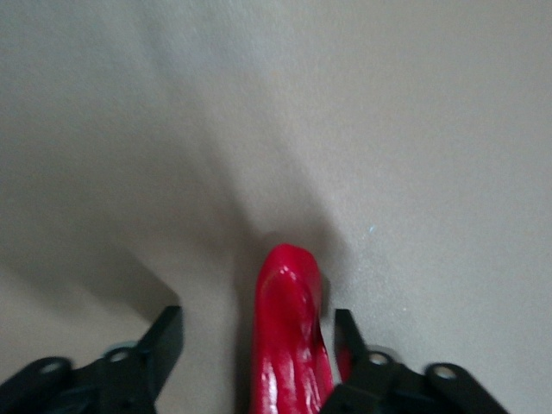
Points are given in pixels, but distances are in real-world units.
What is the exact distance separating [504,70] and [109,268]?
7.46 inches

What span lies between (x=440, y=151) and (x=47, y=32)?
16.4 centimetres

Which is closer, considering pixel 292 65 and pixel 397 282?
pixel 292 65

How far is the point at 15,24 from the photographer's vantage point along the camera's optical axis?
121 mm

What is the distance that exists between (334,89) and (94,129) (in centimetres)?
9.7

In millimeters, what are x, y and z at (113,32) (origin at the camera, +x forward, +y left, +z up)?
(124, 62, 67)

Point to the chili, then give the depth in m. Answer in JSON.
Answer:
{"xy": [289, 328], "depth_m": 0.136}

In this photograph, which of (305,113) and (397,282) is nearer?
(305,113)

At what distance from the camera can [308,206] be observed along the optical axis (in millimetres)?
147

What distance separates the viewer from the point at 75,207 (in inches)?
5.36

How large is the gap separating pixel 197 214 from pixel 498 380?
181 millimetres

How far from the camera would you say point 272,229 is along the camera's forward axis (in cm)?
14.7

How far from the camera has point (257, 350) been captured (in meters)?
0.142

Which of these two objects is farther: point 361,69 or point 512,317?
point 512,317

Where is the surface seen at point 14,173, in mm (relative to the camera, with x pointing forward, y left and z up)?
(131, 105, 15)

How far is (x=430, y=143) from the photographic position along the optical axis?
0.477ft

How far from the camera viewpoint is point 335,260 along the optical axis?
154 mm

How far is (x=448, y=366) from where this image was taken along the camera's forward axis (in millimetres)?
107
